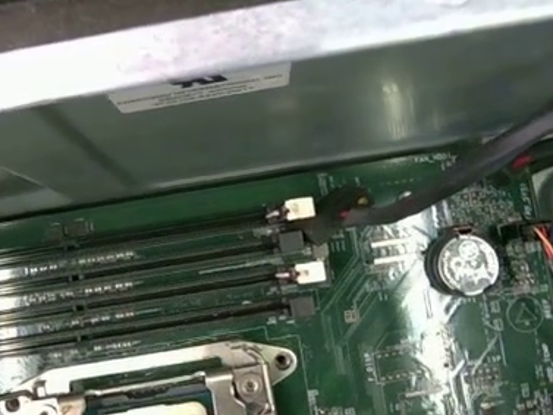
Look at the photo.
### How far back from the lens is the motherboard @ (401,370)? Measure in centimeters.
20.1cm

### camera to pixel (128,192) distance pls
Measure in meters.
0.191m

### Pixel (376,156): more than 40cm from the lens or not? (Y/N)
N

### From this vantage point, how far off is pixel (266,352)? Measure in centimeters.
19.6cm

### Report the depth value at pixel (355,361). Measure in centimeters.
20.0cm

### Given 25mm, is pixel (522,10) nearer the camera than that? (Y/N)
N

